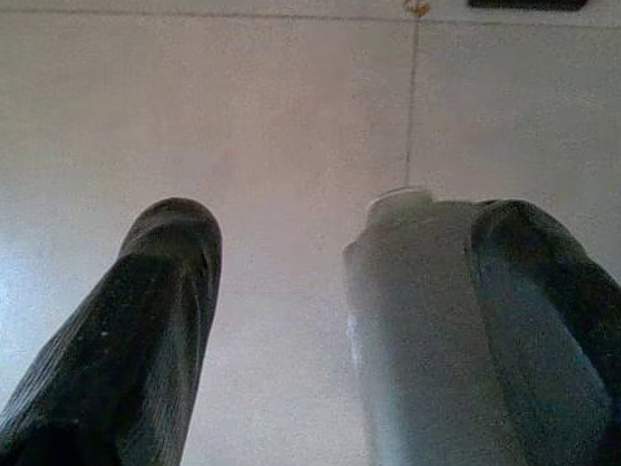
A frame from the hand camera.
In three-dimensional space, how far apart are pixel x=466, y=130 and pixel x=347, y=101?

about 12.7 cm

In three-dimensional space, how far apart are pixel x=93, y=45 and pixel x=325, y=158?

about 29.7 cm

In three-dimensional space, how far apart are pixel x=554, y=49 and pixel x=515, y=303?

about 53.5 cm

